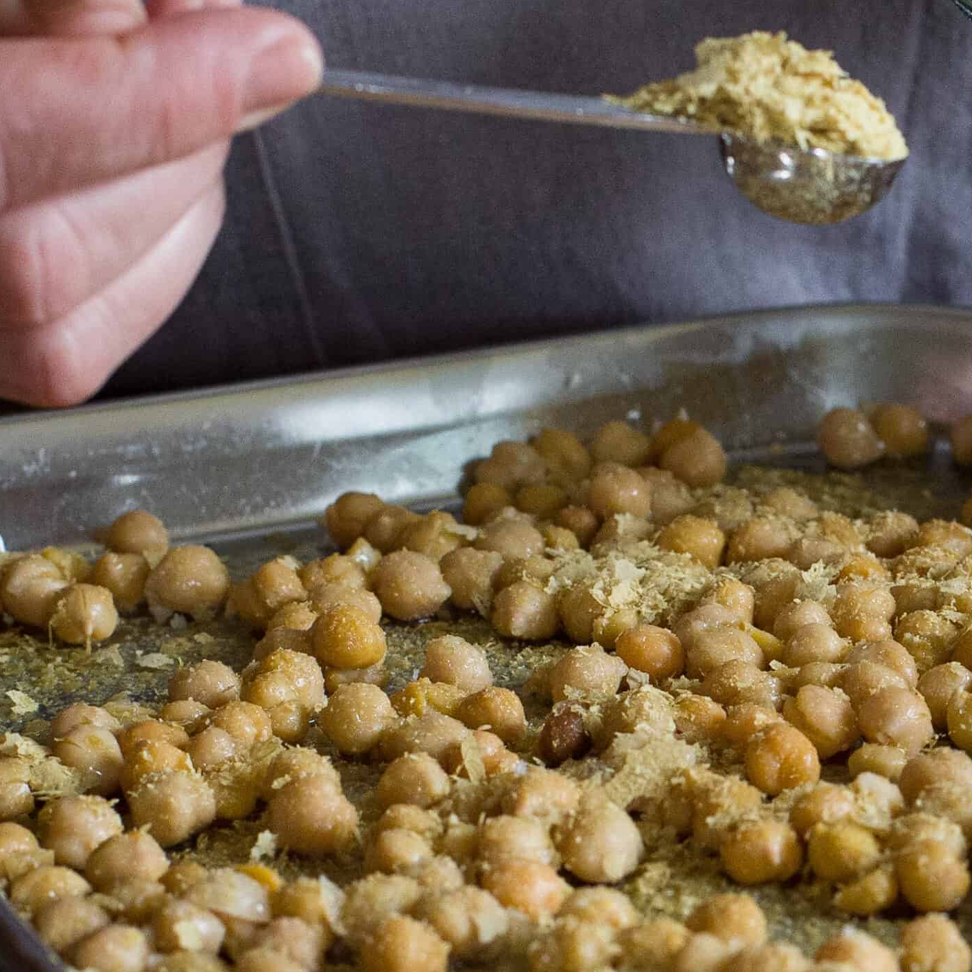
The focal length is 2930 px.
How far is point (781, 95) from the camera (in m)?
0.539
